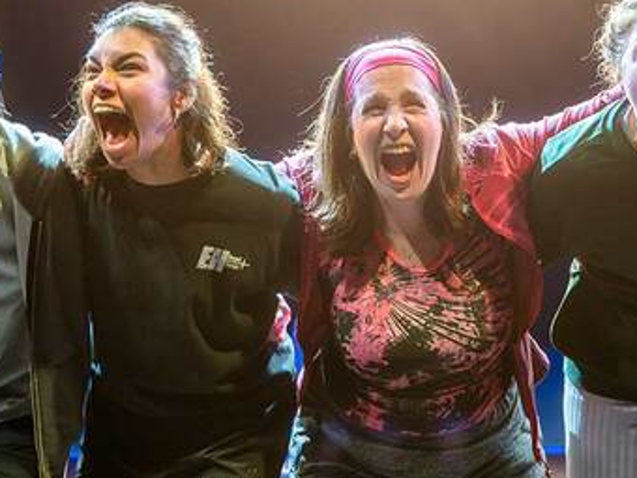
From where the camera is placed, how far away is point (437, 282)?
198 centimetres

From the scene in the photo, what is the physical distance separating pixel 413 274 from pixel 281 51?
19.6ft

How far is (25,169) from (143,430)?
0.62 meters

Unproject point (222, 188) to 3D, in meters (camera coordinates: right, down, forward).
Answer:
(-0.21, -0.11, 2.14)

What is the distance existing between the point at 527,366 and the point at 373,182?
0.55 meters

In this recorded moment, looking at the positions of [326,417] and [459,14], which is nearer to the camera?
[326,417]

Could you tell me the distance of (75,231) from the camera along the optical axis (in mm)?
2099

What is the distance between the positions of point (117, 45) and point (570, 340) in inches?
48.0

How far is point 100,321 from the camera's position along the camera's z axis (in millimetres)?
2130

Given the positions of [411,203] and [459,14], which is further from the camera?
[459,14]

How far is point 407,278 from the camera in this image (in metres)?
1.98

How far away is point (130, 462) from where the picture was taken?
2.13 meters

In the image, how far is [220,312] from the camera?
82.3 inches

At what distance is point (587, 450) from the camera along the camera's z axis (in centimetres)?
219

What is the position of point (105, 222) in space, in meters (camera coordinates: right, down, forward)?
(-0.45, -0.04, 2.12)

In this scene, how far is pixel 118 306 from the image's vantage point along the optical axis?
2.10m

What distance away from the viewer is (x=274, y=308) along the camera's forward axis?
7.18ft

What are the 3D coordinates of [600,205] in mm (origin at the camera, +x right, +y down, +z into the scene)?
(636, -75, 2101)

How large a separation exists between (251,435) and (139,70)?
84 cm

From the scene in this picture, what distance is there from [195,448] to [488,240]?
0.78m

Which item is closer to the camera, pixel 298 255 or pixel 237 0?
pixel 298 255
